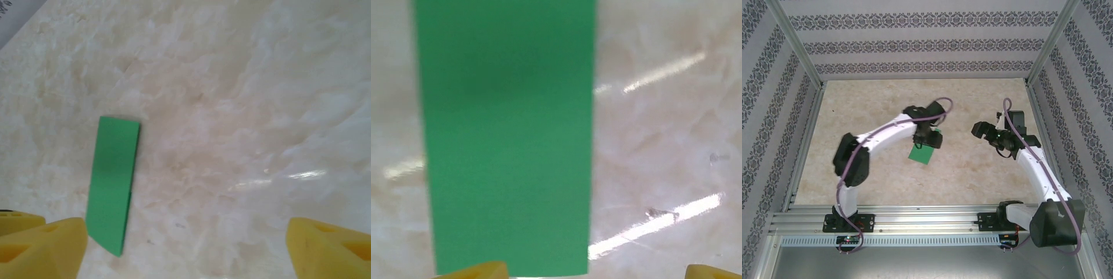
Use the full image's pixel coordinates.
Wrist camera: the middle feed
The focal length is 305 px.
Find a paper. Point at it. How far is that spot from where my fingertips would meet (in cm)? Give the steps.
Where the fingertips would meet: at (597, 277), depth ≈ 9.4 cm
Paper: at (507, 126), depth ≈ 17.4 cm
Ahead = object depth - fingertip depth = 17.4 - 9.4 = 8.0 cm
Right of the fingertips ≈ -5.0 cm
Down from the fingertips ≈ -5.7 cm
Distance = √(ahead² + right² + down²) = √(8.0² + (-5.0)² + (-5.7)²) = 11.0 cm
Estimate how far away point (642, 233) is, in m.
0.201
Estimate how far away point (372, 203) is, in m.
0.174
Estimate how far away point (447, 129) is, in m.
0.170
